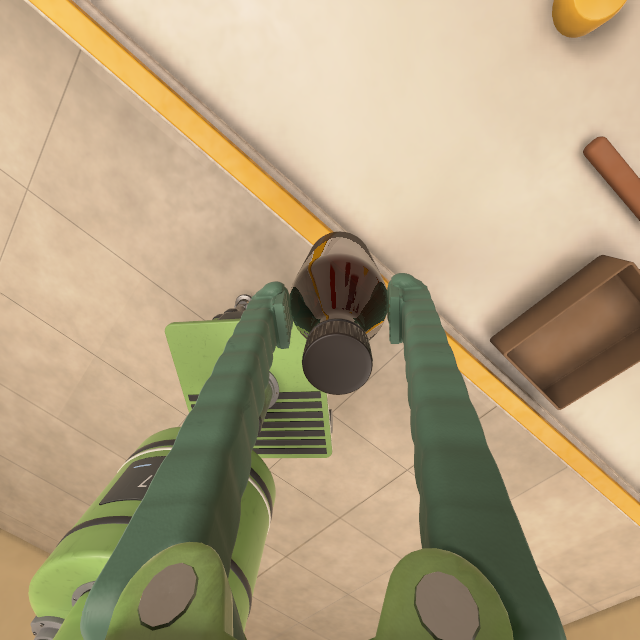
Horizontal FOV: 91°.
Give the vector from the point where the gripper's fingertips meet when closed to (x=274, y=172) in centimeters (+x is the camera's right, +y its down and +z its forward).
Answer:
(-7.7, -19.4, 19.8)

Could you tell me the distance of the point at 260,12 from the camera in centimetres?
39.0

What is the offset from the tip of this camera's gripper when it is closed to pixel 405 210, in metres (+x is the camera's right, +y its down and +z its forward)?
(0.113, -0.152, 0.231)

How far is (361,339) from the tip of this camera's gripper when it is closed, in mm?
88

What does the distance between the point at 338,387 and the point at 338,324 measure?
0.101 ft

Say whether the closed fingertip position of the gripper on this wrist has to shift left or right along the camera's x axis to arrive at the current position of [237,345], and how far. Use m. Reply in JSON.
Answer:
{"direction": "left", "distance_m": 0.054}

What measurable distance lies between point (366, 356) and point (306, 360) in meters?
0.028

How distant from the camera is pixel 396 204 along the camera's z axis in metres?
0.462

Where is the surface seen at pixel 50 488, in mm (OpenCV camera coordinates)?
(-1887, 1180, 2184)

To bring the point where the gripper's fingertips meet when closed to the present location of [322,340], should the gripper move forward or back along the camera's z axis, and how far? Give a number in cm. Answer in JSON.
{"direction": "back", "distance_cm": 8.9}

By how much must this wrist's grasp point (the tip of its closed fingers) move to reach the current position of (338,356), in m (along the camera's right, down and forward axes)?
(-0.005, 0.028, -0.087)

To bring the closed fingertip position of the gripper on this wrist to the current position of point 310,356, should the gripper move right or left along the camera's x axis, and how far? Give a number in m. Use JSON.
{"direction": "left", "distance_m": 0.018}

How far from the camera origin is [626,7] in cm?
36.1

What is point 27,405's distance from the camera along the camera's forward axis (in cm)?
190.3

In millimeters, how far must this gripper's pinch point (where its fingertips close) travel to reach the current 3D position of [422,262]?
307

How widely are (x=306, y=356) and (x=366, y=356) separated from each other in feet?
0.092

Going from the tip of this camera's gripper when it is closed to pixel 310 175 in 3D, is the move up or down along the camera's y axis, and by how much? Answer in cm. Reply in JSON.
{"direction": "up", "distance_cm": 20.1}

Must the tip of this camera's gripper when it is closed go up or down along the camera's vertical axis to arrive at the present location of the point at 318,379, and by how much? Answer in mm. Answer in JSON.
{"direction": "down", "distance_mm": 39}

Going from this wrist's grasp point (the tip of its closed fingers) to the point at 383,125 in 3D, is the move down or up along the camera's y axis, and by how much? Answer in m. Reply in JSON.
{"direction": "up", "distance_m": 0.255}

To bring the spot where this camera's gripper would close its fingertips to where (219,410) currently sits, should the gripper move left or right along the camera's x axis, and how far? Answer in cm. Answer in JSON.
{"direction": "left", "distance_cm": 4.8}
